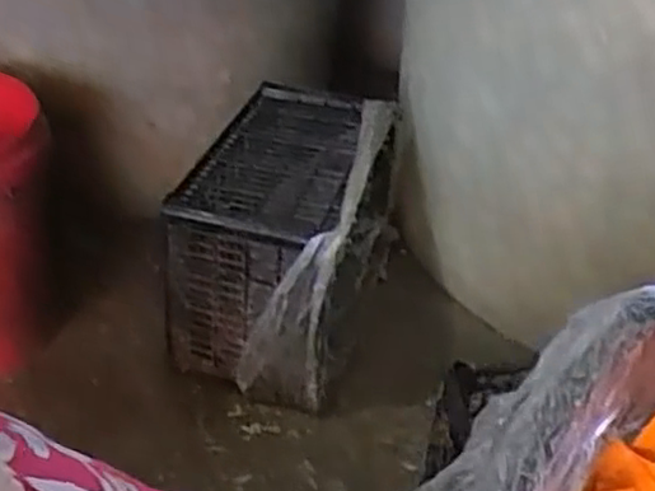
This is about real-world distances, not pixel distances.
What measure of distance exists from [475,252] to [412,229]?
5.98 inches

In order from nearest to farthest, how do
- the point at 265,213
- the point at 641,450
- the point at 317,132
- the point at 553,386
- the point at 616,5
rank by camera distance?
the point at 553,386
the point at 641,450
the point at 616,5
the point at 265,213
the point at 317,132

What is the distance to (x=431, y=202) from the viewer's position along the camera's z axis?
1.473 metres

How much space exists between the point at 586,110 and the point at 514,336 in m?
0.436

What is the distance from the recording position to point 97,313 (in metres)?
1.455

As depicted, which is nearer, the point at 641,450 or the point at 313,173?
the point at 641,450

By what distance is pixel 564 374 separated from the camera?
569 millimetres

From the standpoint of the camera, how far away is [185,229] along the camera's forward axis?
3.781 ft

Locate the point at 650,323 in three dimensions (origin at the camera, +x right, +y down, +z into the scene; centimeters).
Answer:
(20.8, 5.0, 55.4)

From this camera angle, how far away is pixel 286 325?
116.1 cm

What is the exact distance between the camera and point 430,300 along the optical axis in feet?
5.160

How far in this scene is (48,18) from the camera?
1.450 metres

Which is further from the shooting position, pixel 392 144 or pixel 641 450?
pixel 392 144

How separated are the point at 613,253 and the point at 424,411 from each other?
0.361 metres

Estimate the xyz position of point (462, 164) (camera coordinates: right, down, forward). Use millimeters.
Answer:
(219, -132, 1389)

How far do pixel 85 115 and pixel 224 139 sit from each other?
0.326 metres

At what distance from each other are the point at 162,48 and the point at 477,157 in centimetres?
57.1

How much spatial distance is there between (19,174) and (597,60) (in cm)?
78.4

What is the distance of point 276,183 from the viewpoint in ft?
4.094

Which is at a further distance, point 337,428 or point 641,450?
point 337,428

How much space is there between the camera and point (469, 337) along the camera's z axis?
4.902ft

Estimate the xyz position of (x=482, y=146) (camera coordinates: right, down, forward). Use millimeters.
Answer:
(245, -156, 1348)

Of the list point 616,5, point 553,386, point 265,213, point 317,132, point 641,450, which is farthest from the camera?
point 317,132
